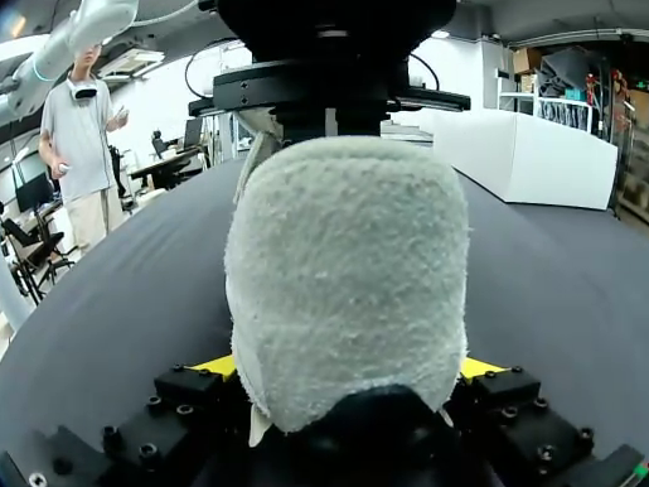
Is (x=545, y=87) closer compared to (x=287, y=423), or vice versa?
(x=287, y=423)

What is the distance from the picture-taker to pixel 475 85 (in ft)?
11.827

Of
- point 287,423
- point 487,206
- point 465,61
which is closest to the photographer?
point 287,423

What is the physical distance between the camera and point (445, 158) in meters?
0.567

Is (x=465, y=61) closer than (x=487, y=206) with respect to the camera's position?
No

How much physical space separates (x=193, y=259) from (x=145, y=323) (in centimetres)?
9.5

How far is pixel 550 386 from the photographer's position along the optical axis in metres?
0.090

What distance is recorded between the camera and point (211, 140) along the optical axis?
1.892m

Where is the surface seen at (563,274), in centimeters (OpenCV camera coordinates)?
(22.3, 2.5, 17.1)

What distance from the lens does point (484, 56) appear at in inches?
128.26

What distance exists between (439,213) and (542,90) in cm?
426.6

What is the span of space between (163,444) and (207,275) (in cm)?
19.3

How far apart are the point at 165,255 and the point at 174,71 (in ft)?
18.923

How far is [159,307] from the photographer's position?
18.6 cm

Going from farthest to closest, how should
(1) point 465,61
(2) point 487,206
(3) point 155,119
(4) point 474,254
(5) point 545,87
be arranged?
(3) point 155,119 → (1) point 465,61 → (5) point 545,87 → (2) point 487,206 → (4) point 474,254

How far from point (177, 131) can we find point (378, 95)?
18.543ft

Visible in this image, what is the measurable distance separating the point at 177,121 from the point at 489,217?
5616 mm

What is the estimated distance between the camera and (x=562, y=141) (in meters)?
0.263

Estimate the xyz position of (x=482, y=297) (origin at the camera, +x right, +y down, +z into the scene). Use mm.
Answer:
(115, 38, 166)

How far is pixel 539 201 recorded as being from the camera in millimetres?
320

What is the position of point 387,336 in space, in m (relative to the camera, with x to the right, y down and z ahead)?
(0.015, 0.022, 0.058)

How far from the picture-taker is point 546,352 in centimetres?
11.0

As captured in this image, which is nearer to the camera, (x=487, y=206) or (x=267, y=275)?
(x=267, y=275)
